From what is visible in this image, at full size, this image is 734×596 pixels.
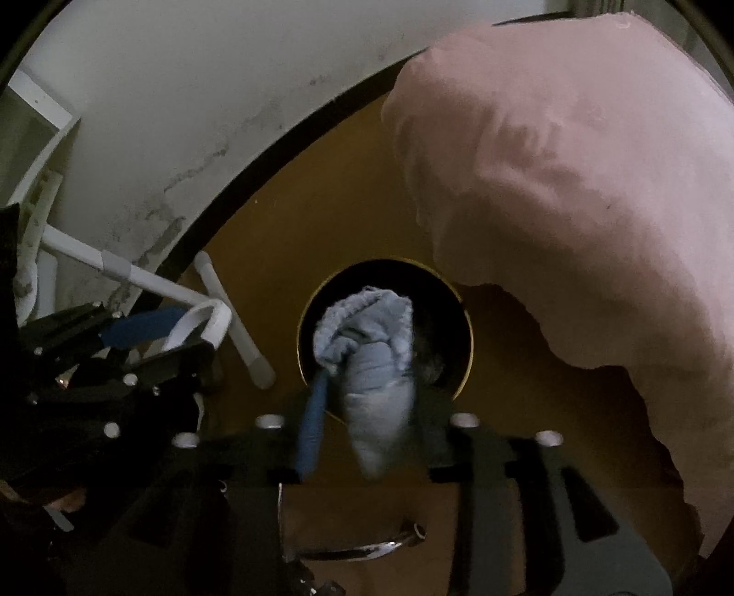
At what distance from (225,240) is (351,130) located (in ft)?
1.918

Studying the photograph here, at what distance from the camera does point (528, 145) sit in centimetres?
22.8

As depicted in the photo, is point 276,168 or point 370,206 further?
point 276,168

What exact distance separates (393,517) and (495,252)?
0.581m

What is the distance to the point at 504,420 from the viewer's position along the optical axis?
1.572ft

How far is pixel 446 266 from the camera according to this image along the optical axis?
467 mm

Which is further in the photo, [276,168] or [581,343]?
[276,168]

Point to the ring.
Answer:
(215, 316)

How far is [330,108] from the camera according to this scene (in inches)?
33.49

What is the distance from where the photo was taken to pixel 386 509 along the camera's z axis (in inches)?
19.89

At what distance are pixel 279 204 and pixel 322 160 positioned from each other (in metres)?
0.209

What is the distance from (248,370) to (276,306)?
0.623 feet

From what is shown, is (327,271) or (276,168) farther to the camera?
(276,168)

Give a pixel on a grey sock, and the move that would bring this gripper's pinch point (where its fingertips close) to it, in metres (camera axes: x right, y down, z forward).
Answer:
(371, 348), offset (0.000, -0.016, -0.010)

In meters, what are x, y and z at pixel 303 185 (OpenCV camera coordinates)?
(-0.211, -0.373, 0.847)

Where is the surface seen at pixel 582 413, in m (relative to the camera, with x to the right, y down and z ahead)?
(0.449, 0.236, 0.430)

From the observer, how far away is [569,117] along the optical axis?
0.704 feet

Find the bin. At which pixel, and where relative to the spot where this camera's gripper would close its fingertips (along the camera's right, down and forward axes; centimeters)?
[464,321], offset (13.6, -0.7, 25.9)

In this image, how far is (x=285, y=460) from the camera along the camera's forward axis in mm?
63

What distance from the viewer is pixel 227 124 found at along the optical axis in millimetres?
660
